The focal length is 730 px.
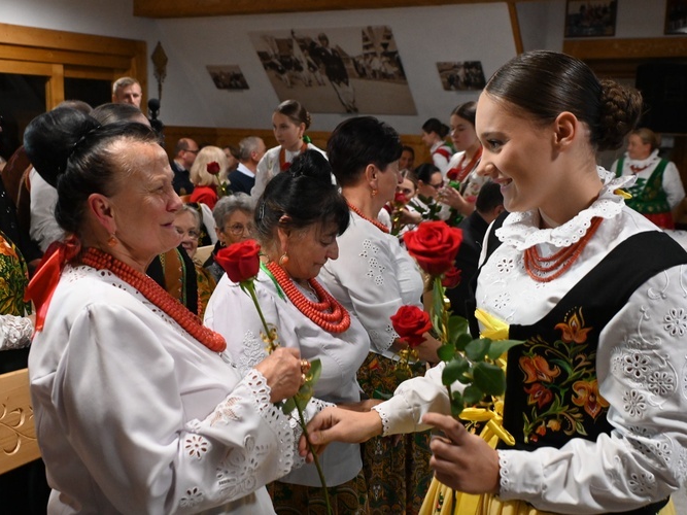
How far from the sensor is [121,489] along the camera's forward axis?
4.03ft

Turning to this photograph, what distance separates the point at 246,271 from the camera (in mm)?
1293

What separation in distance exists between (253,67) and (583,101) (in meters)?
8.41

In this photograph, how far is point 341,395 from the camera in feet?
6.91

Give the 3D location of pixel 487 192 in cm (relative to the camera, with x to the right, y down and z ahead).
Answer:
(66, -30, 338)

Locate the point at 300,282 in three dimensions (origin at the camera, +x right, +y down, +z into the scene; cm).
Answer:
(-13, 7, 212)

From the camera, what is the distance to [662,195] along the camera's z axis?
7.13 metres

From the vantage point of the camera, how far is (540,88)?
51.5 inches

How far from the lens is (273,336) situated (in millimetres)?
1356

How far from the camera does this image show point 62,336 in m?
1.26

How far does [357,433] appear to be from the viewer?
5.26 feet

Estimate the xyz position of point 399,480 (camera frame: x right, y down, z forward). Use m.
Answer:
(0.18, 0.73, 2.41)

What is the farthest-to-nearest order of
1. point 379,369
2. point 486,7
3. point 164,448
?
point 486,7 > point 379,369 > point 164,448

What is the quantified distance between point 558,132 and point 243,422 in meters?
0.77

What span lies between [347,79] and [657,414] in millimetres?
8085

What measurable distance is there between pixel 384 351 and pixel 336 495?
1.83ft

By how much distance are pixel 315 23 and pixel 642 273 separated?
761cm

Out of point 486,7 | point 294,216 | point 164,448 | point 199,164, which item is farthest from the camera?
point 486,7

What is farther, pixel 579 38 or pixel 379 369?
pixel 579 38

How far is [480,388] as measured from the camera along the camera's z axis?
109cm

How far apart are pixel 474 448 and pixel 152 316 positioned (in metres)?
0.61

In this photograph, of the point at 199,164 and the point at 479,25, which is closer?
the point at 199,164

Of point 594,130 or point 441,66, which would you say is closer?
point 594,130
